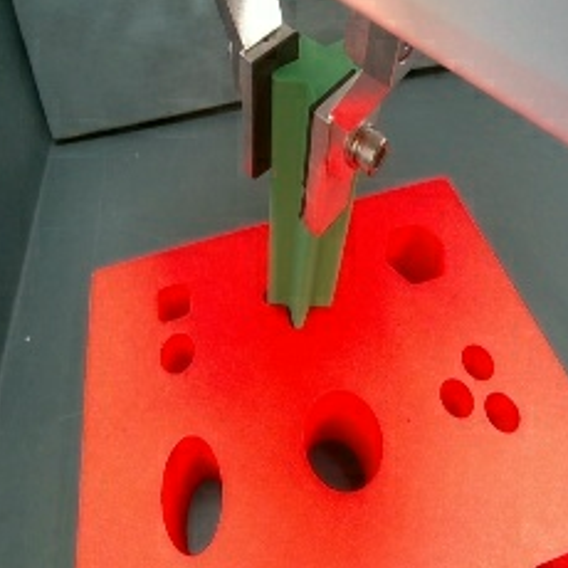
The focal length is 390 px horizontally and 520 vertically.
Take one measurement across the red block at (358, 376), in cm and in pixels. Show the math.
Actual size ≈ 23.6 cm
Edge pixels: (87, 376), (566, 376)
Apparent size = 566 − 87 = 479 px
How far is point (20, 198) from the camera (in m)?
0.320
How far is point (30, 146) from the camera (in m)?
0.348
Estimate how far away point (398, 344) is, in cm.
19.7
